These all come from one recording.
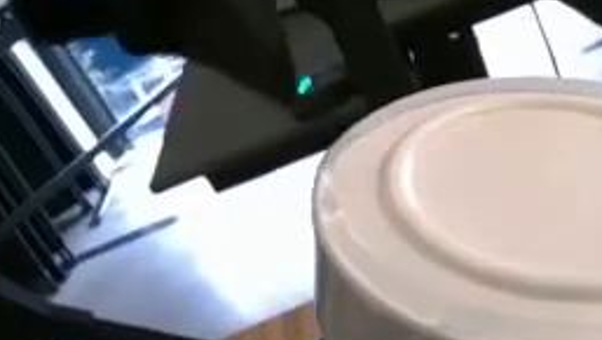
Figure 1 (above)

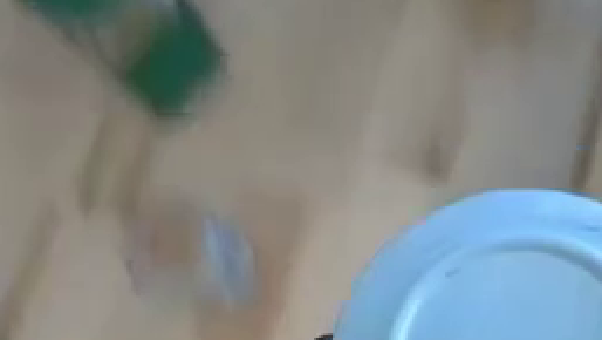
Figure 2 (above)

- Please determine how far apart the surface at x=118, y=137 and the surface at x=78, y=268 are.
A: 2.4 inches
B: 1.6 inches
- A: 2.4 inches
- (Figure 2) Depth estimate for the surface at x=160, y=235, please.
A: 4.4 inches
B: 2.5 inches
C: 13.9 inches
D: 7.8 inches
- C: 13.9 inches
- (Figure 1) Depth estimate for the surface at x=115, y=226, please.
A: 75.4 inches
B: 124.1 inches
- B: 124.1 inches
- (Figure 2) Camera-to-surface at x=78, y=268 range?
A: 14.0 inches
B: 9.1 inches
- A: 14.0 inches
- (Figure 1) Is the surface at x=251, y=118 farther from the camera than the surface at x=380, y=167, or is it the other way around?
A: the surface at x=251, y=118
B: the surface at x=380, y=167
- A: the surface at x=251, y=118
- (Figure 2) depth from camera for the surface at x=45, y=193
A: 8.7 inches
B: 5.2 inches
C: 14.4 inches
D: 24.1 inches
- C: 14.4 inches
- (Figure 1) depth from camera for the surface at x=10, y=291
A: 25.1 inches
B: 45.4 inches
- A: 25.1 inches
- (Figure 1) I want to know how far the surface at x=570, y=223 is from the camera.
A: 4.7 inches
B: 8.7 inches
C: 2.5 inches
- C: 2.5 inches
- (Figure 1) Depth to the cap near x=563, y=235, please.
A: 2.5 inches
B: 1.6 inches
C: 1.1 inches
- A: 2.5 inches
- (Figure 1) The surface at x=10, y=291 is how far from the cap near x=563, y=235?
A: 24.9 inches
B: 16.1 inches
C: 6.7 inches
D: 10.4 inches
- A: 24.9 inches
